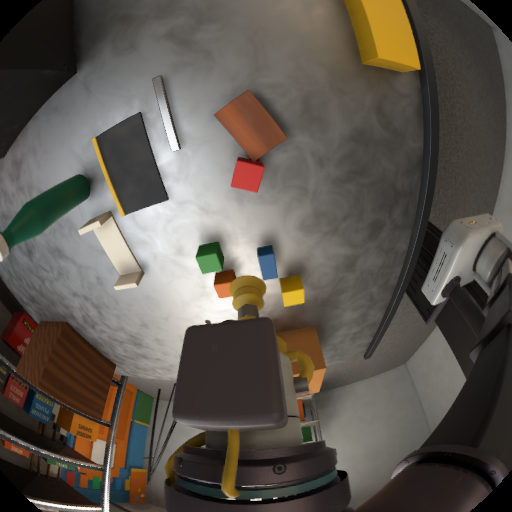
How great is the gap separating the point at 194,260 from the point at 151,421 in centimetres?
617.8

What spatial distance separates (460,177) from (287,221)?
2054 millimetres

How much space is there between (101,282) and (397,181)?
2.356ft

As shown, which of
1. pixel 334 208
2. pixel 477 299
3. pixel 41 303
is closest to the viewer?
pixel 334 208

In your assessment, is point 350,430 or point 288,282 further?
point 350,430

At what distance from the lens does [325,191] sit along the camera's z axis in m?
0.317

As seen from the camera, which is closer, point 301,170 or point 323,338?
point 301,170

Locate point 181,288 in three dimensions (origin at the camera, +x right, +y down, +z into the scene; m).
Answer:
(-0.169, 0.074, 0.432)

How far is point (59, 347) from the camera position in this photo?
453 mm

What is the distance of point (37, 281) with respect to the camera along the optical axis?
1.333 ft

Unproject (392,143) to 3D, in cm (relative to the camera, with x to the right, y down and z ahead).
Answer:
(24.3, -20.0, 26.0)

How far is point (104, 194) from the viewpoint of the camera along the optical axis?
0.289 m

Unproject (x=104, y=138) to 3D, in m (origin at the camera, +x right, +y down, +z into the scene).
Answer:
(-0.252, -0.195, 0.226)

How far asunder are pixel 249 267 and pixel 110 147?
34.8cm

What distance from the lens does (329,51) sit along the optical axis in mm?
175

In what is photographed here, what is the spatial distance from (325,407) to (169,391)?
358.7cm

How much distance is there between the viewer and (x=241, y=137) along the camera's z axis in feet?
0.791

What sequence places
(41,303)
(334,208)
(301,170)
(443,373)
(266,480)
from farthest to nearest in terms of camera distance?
1. (443,373)
2. (41,303)
3. (334,208)
4. (301,170)
5. (266,480)

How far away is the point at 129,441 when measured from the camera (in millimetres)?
2489

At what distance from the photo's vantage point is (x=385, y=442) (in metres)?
2.350

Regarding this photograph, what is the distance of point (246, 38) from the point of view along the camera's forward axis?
165 millimetres

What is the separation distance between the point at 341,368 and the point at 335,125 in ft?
12.474

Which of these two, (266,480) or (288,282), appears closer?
(266,480)
